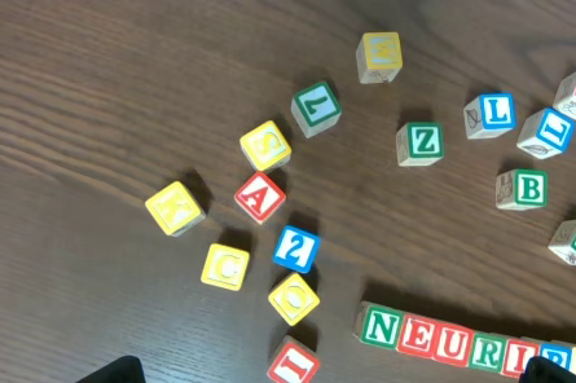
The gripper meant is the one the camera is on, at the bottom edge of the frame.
The yellow cube @ <293, 298> on the left side of the tool? Yes or no? -> yes
side-to-side offset of the yellow block @ <227, 260> from fingertips
Measure in cm. -> left: 7.6 centimeters
At what distance from the camera does the yellow block @ <227, 260> appear? Measure in cm. -> around 31.4 centimeters
How far is it, along the gripper's heading, from the fingertips to the yellow cube @ <293, 298>? Measure in cm. -> around 19.5 centimeters
